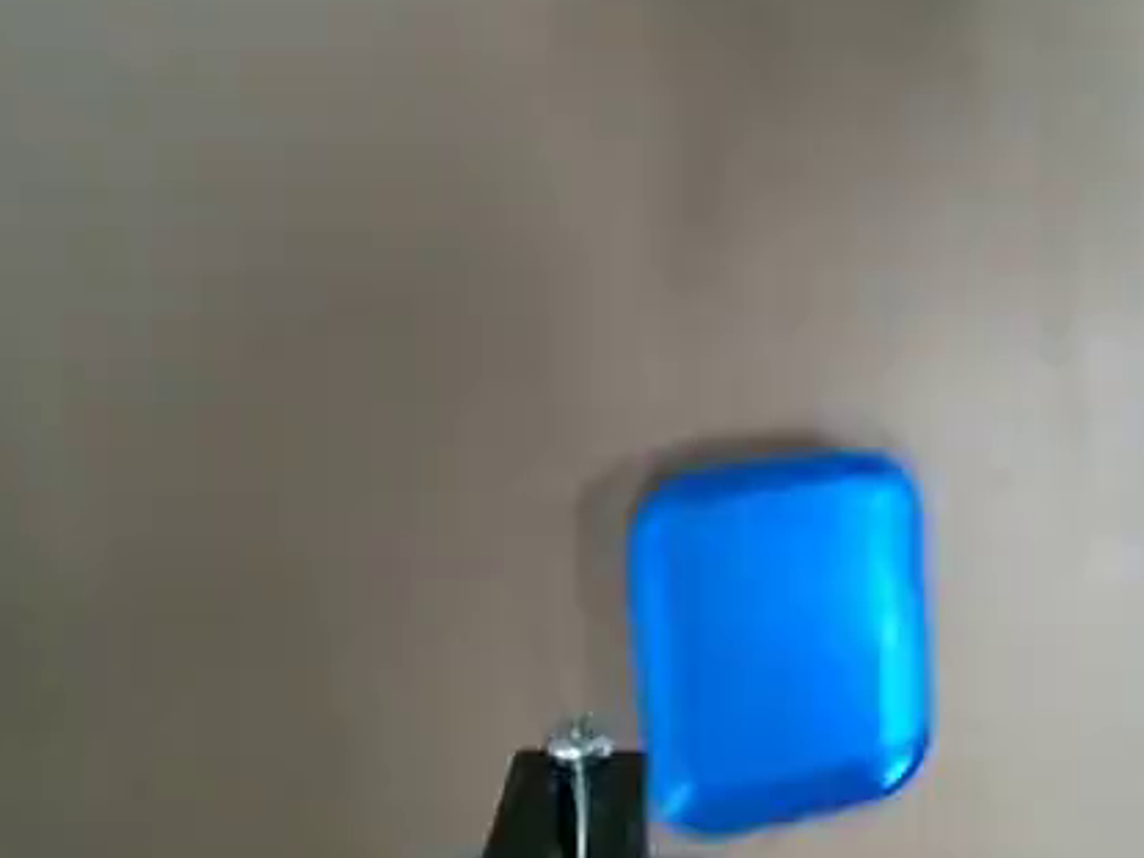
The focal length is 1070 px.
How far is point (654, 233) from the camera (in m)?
0.28
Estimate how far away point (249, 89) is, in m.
0.25
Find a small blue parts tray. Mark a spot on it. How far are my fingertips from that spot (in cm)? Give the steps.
Where the fingertips would meet: pixel (585, 809), depth ≈ 15.6 cm
Small blue parts tray: pixel (781, 635), depth ≈ 28.8 cm
Ahead = object depth - fingertip depth = 28.8 - 15.6 = 13.2 cm
Right of the fingertips ≈ 4.6 cm
Down from the fingertips ≈ -0.4 cm
Straight-line distance = √(ahead² + right² + down²) = √(13.2² + 4.6² + (-0.4)²) = 14.0 cm
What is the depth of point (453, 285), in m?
0.27
